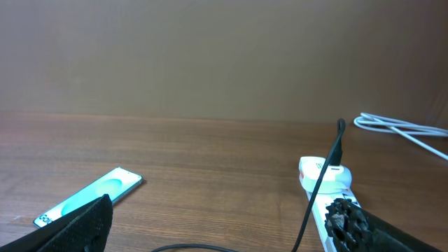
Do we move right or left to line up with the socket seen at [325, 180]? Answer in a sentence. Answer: The side of the gripper that the socket seen at [325, 180] is on is the right.
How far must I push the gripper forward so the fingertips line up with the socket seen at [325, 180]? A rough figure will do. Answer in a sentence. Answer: The approach-axis offset between the TCP and the socket seen at [325, 180] is 190 mm.
